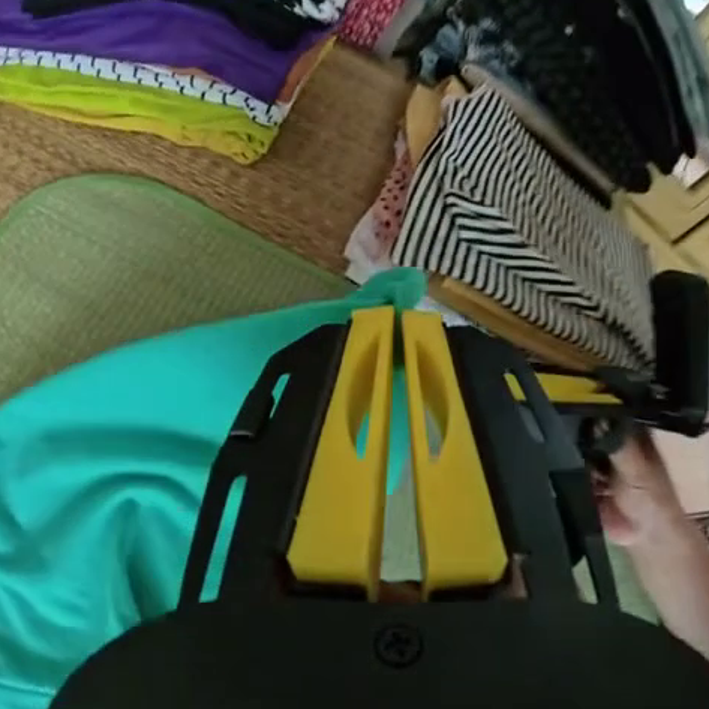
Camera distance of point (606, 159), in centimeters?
53 cm.

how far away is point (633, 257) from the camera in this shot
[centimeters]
46 cm.

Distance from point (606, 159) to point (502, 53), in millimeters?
227 mm.

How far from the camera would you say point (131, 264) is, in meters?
0.30 m.

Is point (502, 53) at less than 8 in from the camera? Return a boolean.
False

